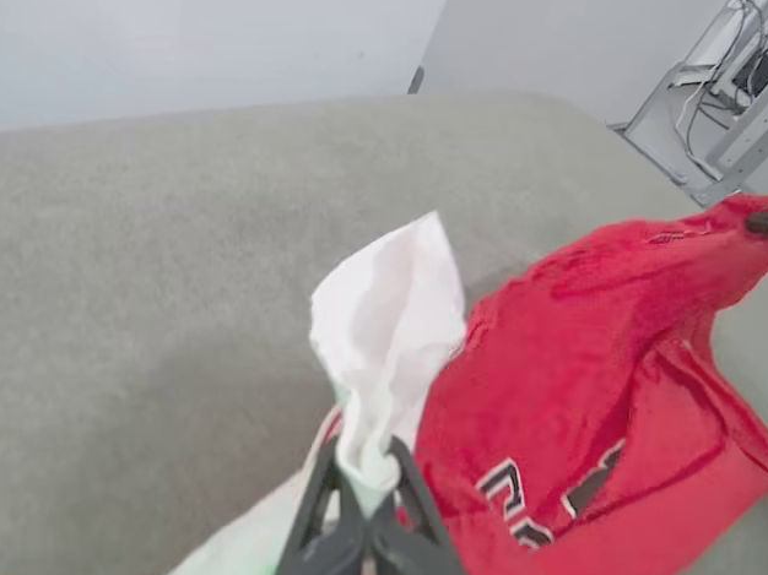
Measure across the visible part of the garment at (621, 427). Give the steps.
Real size: about 18.9 cm
Edge pixels: (485, 299), (727, 528)
Apparent size = sqrt((727 - 485)^2 + (528 - 299)^2) = 333 px
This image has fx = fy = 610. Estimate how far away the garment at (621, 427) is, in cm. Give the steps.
Depth = focal length * real size / apparent size = 610 * 18.9 / 333 = 34.6 cm
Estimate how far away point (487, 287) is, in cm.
36.8
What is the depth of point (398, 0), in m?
0.641
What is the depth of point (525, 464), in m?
0.309
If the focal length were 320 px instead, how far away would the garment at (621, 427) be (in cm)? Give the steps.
Depth = focal length * real size / apparent size = 320 * 18.9 / 333 = 18.2 cm
